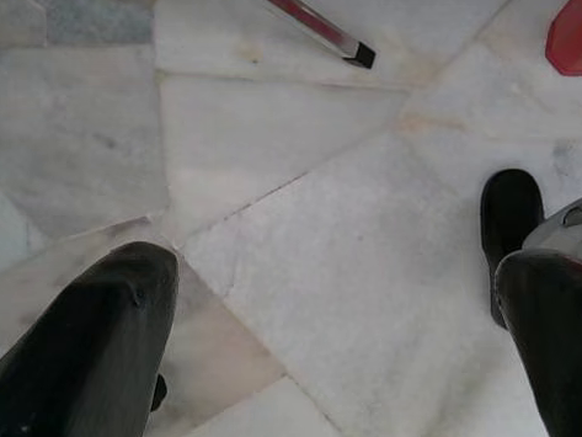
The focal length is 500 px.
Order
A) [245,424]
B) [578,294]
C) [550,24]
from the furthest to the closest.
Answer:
[245,424] → [550,24] → [578,294]

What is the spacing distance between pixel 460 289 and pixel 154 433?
473 millimetres

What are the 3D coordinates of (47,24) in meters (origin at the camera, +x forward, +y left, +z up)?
(0.737, 0.349, 0.279)

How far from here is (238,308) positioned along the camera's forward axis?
68.3 cm

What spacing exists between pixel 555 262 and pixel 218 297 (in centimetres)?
62.8

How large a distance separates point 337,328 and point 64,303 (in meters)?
0.605

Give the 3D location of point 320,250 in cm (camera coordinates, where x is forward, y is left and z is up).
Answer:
(65.8, -4.0, -4.3)

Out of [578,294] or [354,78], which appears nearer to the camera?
[578,294]

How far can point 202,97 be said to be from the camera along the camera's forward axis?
26.99 inches

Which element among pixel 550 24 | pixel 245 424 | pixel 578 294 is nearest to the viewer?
pixel 578 294

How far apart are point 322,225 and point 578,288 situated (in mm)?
582

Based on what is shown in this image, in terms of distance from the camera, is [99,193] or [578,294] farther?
[99,193]

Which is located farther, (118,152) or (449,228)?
(118,152)

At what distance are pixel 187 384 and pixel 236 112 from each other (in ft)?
1.254

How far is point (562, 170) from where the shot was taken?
0.599 meters

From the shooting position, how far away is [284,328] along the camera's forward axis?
669 millimetres

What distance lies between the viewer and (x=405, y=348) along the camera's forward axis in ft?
2.091

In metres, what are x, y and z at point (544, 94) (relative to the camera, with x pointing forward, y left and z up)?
(0.600, -0.308, 0.151)

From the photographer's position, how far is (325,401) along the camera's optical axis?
2.163 ft

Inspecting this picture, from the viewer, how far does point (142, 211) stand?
70.9cm

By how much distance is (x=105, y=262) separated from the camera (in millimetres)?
85

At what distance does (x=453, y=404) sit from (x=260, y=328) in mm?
270

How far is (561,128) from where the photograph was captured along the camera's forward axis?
59.8 cm
